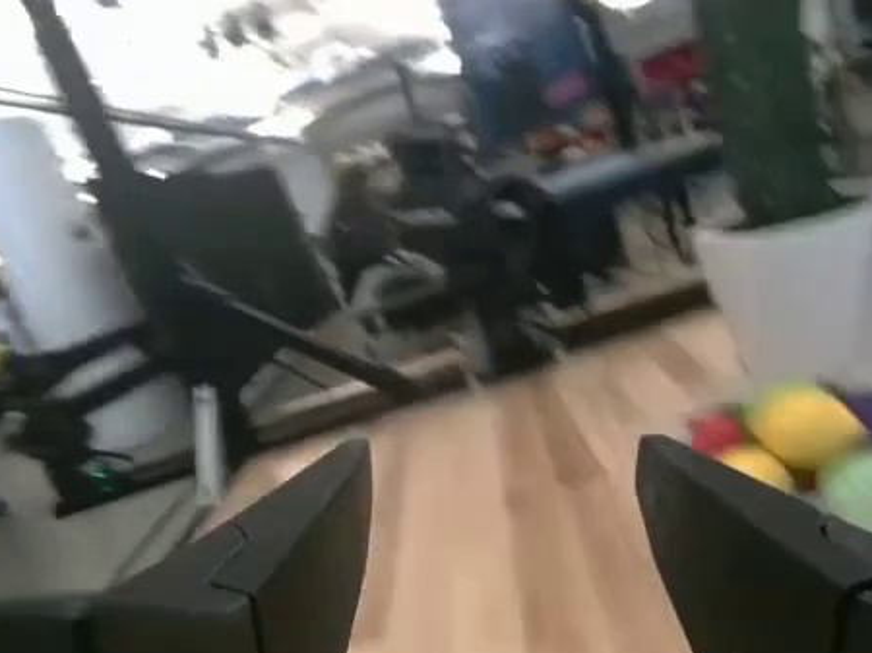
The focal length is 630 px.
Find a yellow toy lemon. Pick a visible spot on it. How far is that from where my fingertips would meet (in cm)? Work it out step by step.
Where the fingertips would meet: at (507, 460), depth ≈ 10.9 cm
Yellow toy lemon: at (803, 425), depth ≈ 33.9 cm
Forward = object depth - fingertip depth = 33.9 - 10.9 = 23.0 cm
Right of the fingertips ≈ 18.3 cm
Down from the fingertips ≈ 2.1 cm
Distance = sqrt(forward^2 + right^2 + down^2) = sqrt(23.0^2 + 18.3^2 + 2.1^2) = 29.5 cm
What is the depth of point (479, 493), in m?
0.524
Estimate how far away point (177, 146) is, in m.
4.624
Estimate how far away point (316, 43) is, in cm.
464.2
